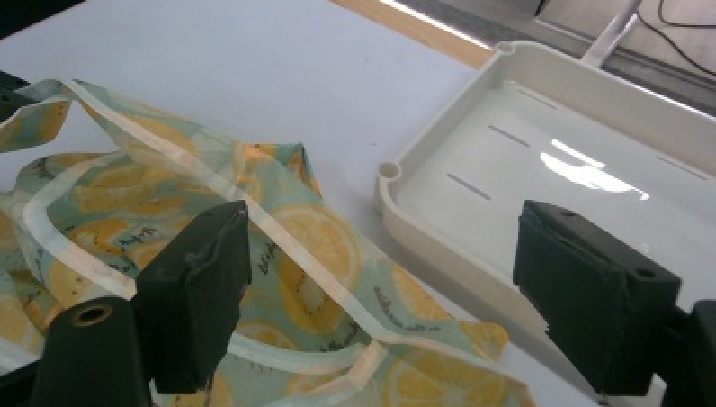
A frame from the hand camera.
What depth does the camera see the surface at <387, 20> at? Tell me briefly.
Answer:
It's roughly 40.6cm from the lens.
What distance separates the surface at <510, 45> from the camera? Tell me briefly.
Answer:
31.7cm.
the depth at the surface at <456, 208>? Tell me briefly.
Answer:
Looks like 27.3cm.
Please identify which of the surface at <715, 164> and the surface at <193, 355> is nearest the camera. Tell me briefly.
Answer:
That would be the surface at <193, 355>.
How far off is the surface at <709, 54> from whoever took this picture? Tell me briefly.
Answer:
141.3cm, roughly.
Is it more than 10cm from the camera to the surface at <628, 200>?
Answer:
Yep
